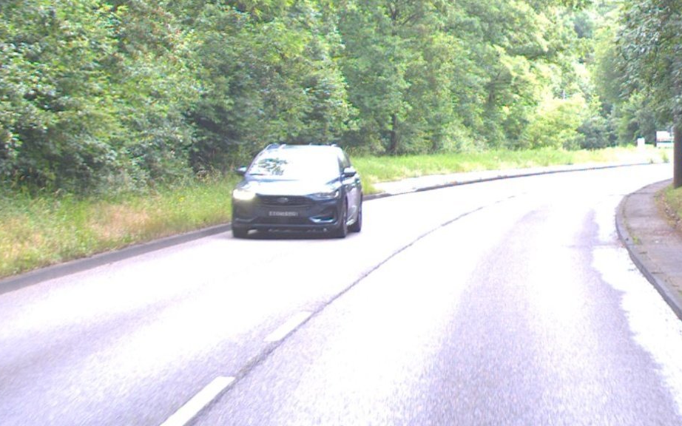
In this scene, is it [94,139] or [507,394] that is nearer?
[507,394]

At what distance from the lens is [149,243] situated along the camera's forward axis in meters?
33.8

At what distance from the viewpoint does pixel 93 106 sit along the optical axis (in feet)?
113

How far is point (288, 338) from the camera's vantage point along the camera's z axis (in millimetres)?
19212

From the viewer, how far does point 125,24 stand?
34.4 m

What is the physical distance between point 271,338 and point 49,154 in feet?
50.6

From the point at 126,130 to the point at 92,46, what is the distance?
2.29 meters

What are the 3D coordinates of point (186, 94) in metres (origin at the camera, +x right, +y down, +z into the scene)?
(-2.68, -2.06, 44.24)

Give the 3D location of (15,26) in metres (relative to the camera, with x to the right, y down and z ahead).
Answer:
(-3.94, -2.23, 30.90)

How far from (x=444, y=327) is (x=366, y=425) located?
282 inches

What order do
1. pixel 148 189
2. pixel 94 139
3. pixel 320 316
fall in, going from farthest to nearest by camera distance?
pixel 148 189, pixel 94 139, pixel 320 316

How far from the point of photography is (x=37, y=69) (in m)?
31.0

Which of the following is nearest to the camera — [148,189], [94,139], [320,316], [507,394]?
[507,394]

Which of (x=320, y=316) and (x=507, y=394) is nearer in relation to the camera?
(x=507, y=394)

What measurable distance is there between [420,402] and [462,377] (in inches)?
55.9

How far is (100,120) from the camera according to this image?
115 feet

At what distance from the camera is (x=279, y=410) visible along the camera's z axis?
1452cm

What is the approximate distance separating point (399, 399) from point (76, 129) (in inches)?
795

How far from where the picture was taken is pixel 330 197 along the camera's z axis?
40.6 m

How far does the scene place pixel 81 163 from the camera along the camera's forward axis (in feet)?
125

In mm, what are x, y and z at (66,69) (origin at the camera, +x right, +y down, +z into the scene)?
(-3547, -1843, 33055)

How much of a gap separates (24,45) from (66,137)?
8.36 ft
